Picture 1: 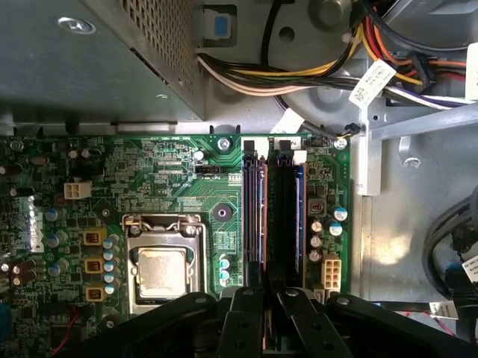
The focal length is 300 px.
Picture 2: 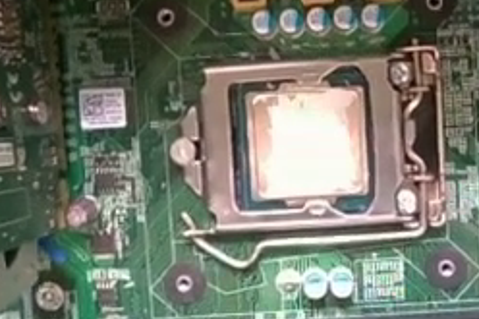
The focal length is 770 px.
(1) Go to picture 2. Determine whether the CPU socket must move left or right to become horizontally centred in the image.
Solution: left
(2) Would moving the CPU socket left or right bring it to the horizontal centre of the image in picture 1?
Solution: right
